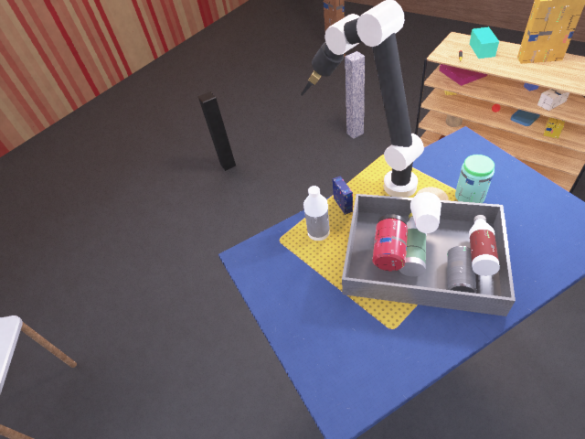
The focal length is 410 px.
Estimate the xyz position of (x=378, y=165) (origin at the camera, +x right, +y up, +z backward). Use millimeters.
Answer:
(293, 184, -1407)

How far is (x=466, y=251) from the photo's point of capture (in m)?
1.062

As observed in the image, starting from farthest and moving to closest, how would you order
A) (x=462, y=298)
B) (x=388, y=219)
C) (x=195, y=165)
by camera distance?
(x=195, y=165)
(x=388, y=219)
(x=462, y=298)

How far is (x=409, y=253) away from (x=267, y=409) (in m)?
1.071

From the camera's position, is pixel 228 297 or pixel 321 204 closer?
pixel 321 204

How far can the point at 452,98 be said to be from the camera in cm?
231.9

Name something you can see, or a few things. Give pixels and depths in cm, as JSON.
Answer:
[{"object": "jar", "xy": [474, 179], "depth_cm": 115.9}, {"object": "cup", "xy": [426, 211], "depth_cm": 106.9}, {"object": "bottle", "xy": [414, 251], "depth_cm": 108.0}, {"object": "box", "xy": [343, 195], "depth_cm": 122.2}]

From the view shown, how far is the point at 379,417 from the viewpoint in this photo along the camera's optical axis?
89.7cm

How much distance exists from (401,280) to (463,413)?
91.9 centimetres

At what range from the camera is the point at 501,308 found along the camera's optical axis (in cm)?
98.9

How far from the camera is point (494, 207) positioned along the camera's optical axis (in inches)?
44.91

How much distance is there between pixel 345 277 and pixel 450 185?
0.517 metres

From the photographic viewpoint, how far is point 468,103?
2.270m

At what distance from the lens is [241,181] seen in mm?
2703

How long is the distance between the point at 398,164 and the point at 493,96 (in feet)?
3.903

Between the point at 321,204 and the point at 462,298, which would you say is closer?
the point at 462,298

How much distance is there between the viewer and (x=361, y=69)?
249.0 centimetres

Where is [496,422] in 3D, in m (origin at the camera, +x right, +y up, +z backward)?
(0.802, -0.794, -1.628)
